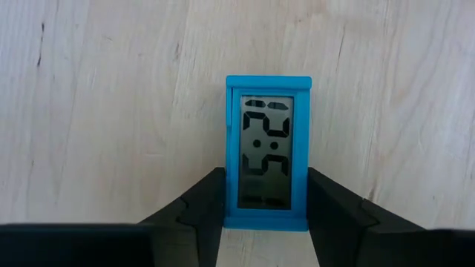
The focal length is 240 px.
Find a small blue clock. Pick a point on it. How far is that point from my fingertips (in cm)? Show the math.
Where the fingertips would meet: at (262, 178), depth ≈ 11.0 cm
Small blue clock: at (268, 99), depth ≈ 9.8 cm
Ahead = object depth − fingertip depth = 9.8 − 11.0 = -1.2 cm
Right of the fingertips ≈ 0.2 cm
Down from the fingertips ≈ -3.4 cm
Straight-line distance = √(ahead² + right² + down²) = √((-1.2)² + 0.2² + (-3.4)²) = 3.6 cm
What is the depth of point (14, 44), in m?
0.113
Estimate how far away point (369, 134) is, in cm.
11.3
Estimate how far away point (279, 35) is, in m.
0.114
